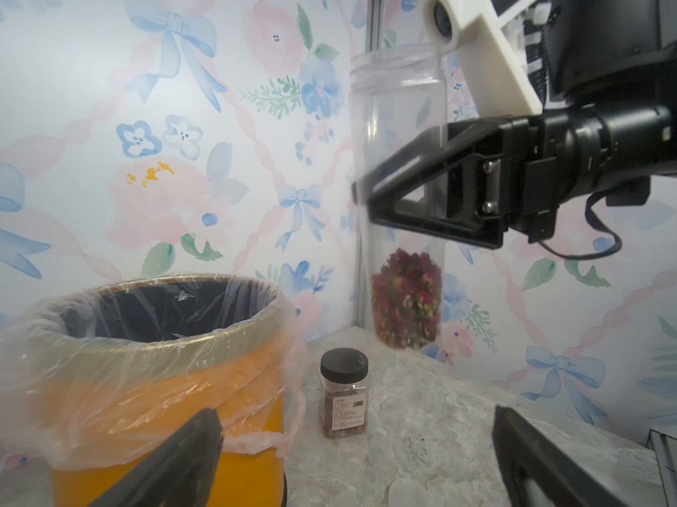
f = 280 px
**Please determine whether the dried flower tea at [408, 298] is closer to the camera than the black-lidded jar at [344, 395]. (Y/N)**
Y

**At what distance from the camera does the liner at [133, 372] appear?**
218 mm.

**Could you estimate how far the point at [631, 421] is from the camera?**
It's 520 mm away.

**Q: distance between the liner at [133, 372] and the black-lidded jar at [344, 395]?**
Close to 329 mm.

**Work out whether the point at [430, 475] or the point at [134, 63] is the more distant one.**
Probably the point at [134, 63].

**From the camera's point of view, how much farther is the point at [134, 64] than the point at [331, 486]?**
About 103 mm further away.

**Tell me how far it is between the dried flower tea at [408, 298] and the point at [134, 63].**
Roughly 594 mm.

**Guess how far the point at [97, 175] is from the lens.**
Close to 486 mm.

